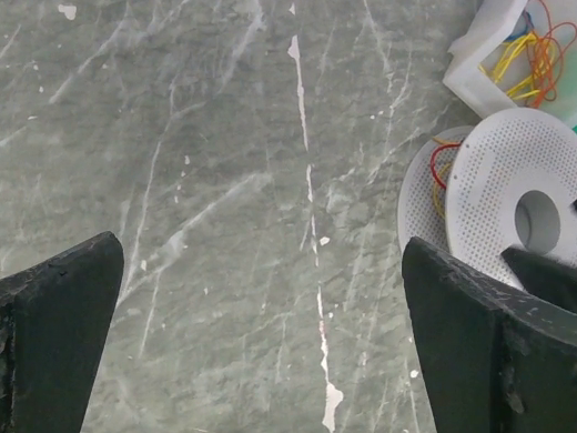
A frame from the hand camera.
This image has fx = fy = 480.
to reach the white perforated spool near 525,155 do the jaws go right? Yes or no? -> Yes
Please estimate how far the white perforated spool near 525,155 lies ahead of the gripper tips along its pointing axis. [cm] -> 19.9
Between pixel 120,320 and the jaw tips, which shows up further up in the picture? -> The jaw tips
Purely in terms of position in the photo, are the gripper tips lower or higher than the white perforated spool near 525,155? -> Lower
